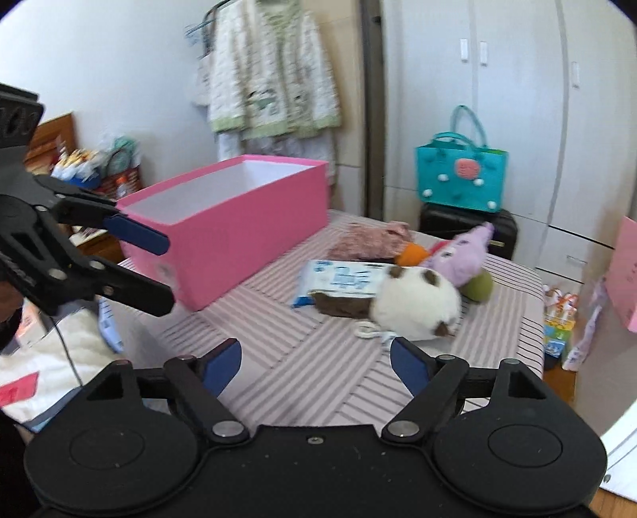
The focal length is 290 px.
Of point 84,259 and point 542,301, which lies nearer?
point 84,259

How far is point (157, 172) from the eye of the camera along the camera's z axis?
1.374m

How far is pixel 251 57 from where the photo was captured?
87.8cm

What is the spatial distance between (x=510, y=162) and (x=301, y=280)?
3.224ft

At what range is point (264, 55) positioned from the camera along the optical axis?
894 mm

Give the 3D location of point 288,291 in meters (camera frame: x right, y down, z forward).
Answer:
(-0.031, 0.017, 0.357)

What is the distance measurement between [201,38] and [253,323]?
1487mm

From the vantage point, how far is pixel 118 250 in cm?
102.9

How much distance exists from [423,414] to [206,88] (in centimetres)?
166.9

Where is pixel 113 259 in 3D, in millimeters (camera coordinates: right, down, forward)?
(-831, -74, 1023)

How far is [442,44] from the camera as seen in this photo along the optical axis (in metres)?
0.762

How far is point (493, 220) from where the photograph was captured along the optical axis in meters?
0.840

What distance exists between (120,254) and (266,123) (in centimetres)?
78.8

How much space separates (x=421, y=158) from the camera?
88.3 cm

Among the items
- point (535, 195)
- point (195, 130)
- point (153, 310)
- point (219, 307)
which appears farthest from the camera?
point (195, 130)

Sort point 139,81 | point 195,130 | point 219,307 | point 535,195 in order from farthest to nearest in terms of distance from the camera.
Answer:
point 195,130
point 139,81
point 535,195
point 219,307

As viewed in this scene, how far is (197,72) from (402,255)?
5.253 ft

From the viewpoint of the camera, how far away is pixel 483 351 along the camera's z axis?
0.258 m

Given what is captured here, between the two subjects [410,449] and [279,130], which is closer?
[410,449]

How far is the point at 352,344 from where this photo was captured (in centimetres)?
28.1

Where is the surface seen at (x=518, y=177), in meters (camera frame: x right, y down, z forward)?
(0.753, -0.368, 0.861)

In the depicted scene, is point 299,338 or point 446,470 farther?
point 299,338

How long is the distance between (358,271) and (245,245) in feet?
0.471
